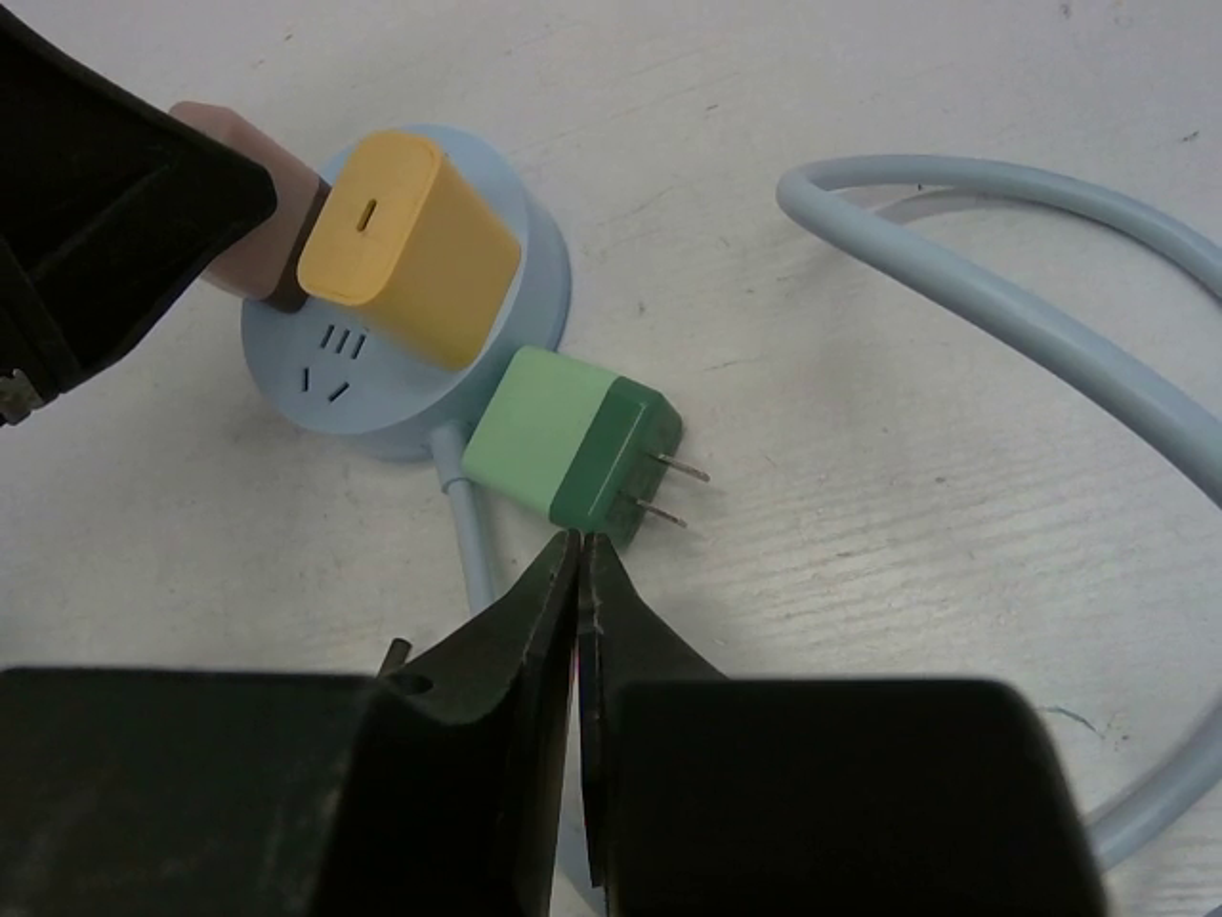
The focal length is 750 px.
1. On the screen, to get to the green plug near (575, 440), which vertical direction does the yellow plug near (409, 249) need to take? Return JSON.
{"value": "down"}
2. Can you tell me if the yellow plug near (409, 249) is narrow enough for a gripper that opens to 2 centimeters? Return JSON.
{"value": false}
